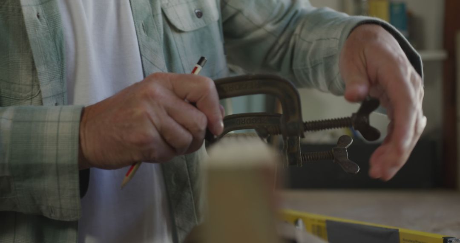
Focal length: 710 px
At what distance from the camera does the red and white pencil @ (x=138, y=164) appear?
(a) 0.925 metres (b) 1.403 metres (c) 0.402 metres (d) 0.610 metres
d
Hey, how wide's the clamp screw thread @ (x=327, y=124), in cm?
0.8 centimetres
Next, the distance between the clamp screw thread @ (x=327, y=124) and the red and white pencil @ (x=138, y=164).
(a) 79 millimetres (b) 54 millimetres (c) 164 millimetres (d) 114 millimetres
c
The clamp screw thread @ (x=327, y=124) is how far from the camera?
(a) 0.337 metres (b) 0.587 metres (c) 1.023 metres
b
